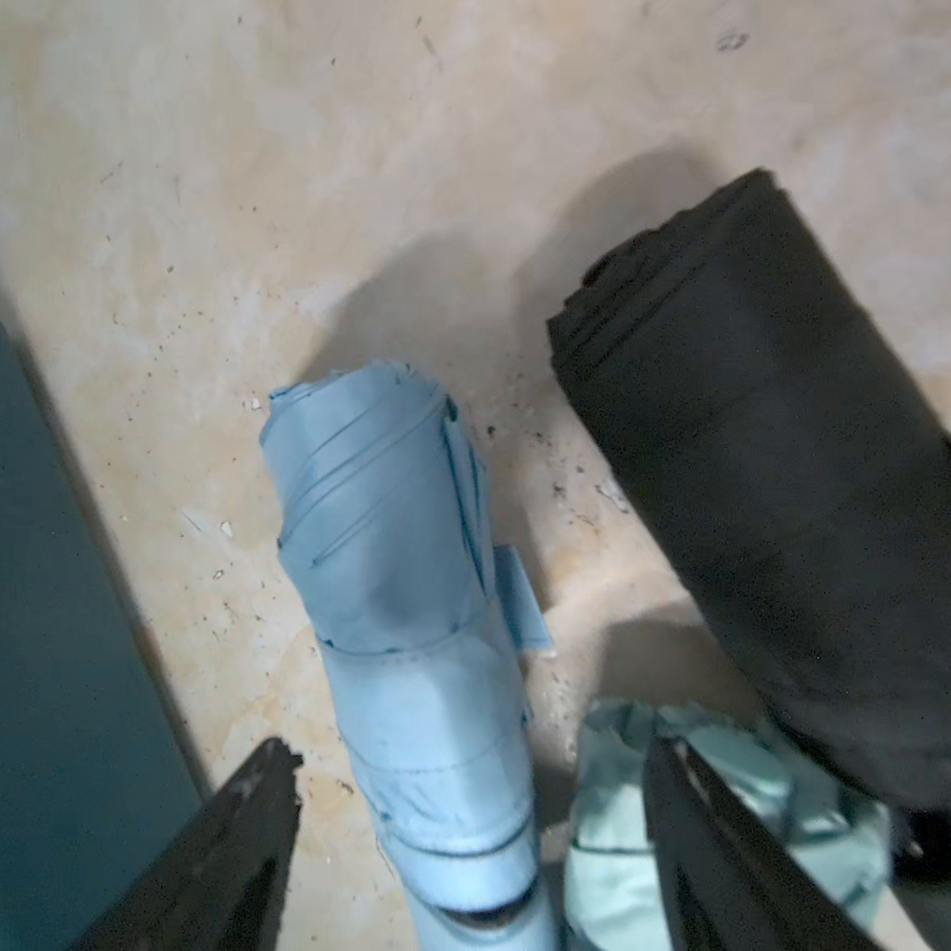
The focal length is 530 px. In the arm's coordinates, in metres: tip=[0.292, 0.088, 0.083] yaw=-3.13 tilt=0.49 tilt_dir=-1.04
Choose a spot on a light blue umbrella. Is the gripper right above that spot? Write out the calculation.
Light blue umbrella: pixel (419, 605)
Spot straight below the gripper: (487, 693)
Gap right in the picture: about -0.015 m
Gap up in the picture: about 0.019 m
Picture right, in the arm's axes = (cos(yaw), sin(yaw)) = (cos(-3.13), sin(-3.13)) = (-1.000, -0.012)
Picture up, in the arm's axes = (-sin(yaw), cos(yaw)) = (0.012, -1.000)
Move = gap right * picture right + gap up * picture up = -0.015 * (-1.000, -0.012) + 0.019 * (0.012, -1.000) = (0.015, -0.019) m
New position = tip + move = (0.292, 0.088) + (0.015, -0.019) = (0.307, 0.069) m
Distance to move = sqrt(0.015^2 + (-0.019)^2) = 0.024 m
Lined up (within 0.02 m)? 0.024 >= 0.02, so no
